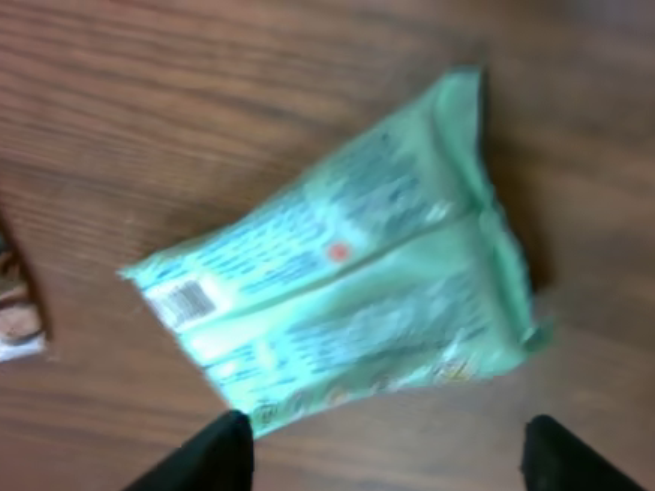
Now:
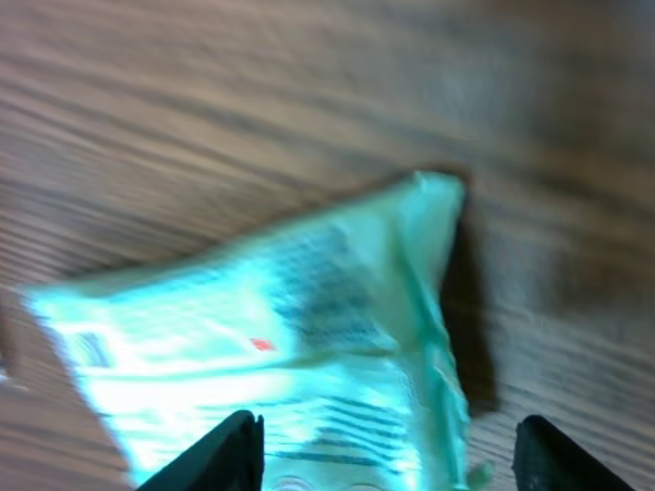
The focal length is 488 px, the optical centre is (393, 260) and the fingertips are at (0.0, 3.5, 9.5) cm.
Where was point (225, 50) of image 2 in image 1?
[253, 45]
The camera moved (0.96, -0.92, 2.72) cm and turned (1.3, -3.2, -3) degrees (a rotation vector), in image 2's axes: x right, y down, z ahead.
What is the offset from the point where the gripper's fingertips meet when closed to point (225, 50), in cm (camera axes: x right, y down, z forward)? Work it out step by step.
In image 1: (253, 45)
Lens distortion: small
Without the rotation = (253, 45) rotated by (-1.3, 3.2, 3) degrees = (294, 55)
Parallax in x = 294 - 225 = 69 px
Pixels from centre = 294 - 393 = -99 px
Depth = (focal length · move right - pixels from centre · move ahead) / parallax = (488 · 0.96 - (-99) · 2.72) / 69 = (468.48 - (-269.28)) / 69 = 737.76 / 69 = 10.7 cm
Right of the camera = (x - centre x) · depth / focal length = (225 - 393) · 10.7 / 488 = -3.7 cm
Down from the camera = (y - centre y) · depth / focal length = (50 - 260) · 10.7 / 488 = -4.6 cm
From the fingertips = (right, down, depth) - fingertips = (-3.7, -4.6, 10.7) - (0.0, 3.5, 9.5) = (-3.7, -8.1, 1.2) cm
Between the fingers? no
